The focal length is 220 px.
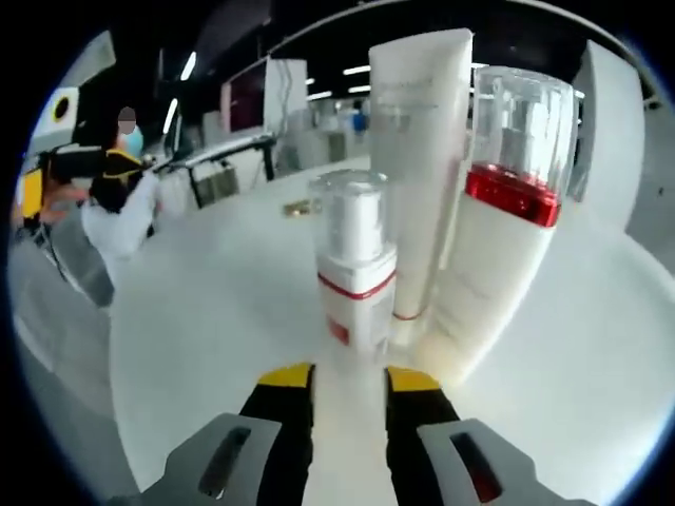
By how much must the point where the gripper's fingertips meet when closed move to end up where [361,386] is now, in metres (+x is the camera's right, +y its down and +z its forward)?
(-0.005, 0.024, 0.002)

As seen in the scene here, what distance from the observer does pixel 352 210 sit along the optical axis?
0.235 ft

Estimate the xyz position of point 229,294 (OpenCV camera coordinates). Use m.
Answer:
(-0.124, 0.032, 0.203)

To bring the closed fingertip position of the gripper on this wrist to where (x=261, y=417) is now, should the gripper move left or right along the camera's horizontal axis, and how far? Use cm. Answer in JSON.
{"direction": "left", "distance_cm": 4.2}

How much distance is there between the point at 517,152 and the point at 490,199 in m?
0.021

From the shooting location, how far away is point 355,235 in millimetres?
76

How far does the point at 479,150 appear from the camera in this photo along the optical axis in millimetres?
66

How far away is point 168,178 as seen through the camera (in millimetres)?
1008

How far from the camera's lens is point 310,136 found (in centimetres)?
323.6

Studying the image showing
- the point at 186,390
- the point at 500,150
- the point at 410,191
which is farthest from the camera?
the point at 186,390

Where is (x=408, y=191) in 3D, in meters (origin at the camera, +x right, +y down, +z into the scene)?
(0.026, -0.032, 0.094)

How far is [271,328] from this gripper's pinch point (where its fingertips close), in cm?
8.7

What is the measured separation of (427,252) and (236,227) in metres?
0.324

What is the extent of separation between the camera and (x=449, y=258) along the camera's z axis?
3.52 inches

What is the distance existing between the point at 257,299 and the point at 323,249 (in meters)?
0.141

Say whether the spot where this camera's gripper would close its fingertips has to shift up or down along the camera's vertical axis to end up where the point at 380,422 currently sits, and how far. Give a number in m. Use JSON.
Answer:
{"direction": "down", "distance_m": 0.040}

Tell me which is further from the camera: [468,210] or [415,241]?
[415,241]

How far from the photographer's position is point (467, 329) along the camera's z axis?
89 mm

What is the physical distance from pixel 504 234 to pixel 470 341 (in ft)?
0.181

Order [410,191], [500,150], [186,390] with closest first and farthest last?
[500,150] < [410,191] < [186,390]

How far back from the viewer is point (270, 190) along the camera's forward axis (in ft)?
1.601

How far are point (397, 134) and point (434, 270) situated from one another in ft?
0.222

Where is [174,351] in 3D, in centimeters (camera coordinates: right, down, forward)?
(-15.7, 7.8, 14.1)

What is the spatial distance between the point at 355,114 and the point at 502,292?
10.595 feet

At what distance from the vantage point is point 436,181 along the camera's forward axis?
0.274 feet

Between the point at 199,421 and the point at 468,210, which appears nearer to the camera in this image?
the point at 468,210

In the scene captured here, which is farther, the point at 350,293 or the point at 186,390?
the point at 186,390
